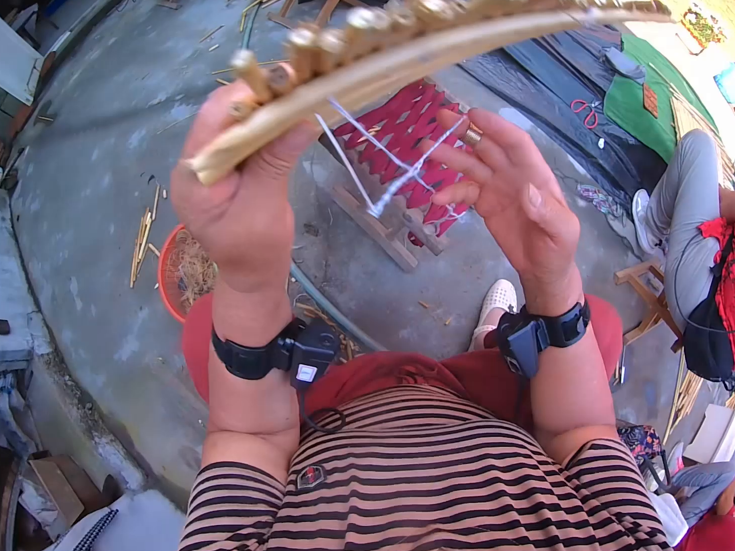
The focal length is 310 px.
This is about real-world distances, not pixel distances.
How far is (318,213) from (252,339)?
597 mm

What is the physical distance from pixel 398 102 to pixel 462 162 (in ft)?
1.119

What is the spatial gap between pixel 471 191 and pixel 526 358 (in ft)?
0.513

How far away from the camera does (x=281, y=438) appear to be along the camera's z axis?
0.272 meters

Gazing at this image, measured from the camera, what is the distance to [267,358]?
22.3 centimetres

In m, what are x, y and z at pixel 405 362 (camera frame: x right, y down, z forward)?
(0.058, 0.132, 0.455)

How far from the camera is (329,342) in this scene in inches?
8.71

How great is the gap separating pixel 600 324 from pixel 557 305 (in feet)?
0.429

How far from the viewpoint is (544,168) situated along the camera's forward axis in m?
0.189

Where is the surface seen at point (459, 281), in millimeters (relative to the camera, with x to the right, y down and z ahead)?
(234, 16, 762)

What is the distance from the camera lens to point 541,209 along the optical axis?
0.555ft

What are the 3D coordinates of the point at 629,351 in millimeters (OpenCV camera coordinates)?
(917, 270, 764)

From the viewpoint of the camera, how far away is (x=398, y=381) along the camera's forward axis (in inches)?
17.18

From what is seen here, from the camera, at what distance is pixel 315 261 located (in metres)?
0.755

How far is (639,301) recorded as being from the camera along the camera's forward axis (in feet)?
2.507

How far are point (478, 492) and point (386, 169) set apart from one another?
0.452 meters

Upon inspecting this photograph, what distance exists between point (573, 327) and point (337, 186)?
0.655m

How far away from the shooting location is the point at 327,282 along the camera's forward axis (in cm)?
75.0
